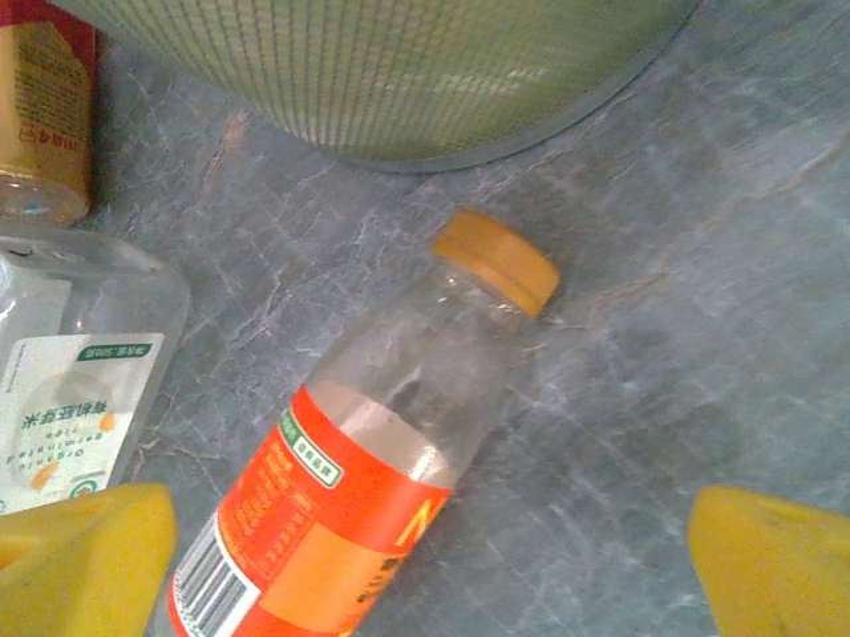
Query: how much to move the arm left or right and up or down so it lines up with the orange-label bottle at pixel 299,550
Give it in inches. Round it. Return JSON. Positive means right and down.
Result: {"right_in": -1, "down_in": 2}
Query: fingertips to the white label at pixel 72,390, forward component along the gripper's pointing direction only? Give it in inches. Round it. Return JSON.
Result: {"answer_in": 3}
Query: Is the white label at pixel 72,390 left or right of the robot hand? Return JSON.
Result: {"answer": "left"}
